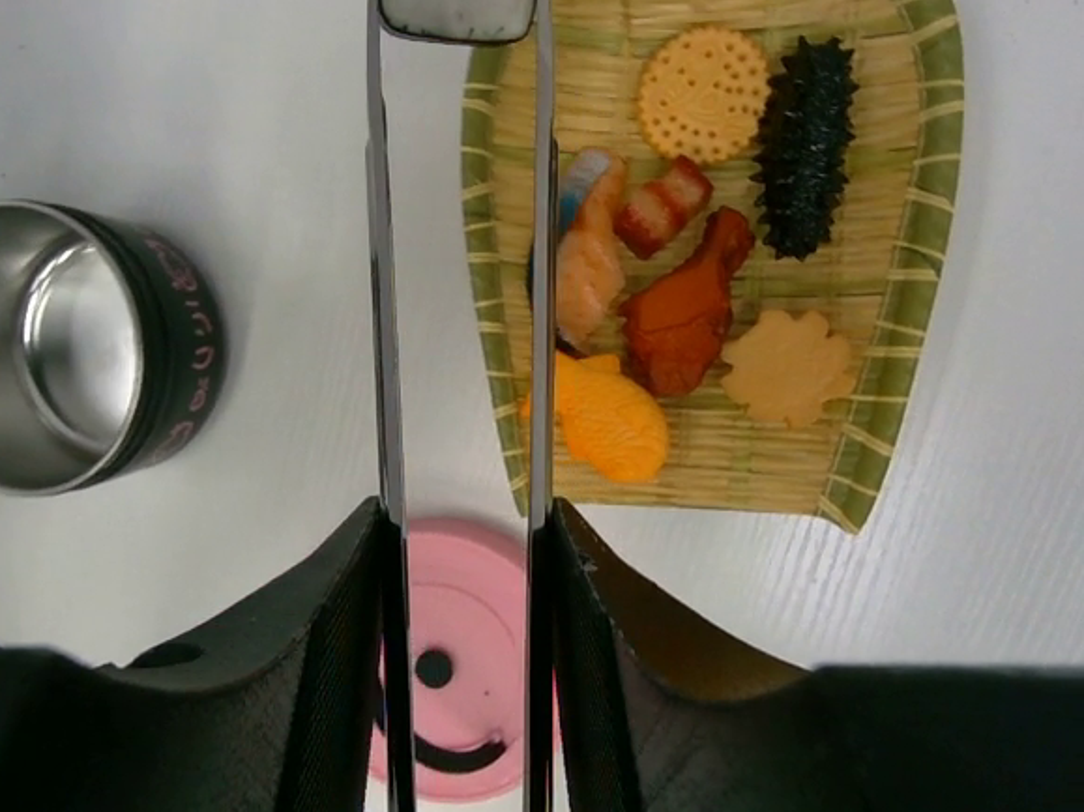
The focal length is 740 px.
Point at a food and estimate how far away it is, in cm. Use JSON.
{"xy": [673, 309], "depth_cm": 25.7}
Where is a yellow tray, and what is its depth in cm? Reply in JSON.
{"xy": [897, 232], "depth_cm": 24.9}
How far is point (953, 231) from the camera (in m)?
0.268
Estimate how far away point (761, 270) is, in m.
0.273
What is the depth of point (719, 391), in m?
0.275
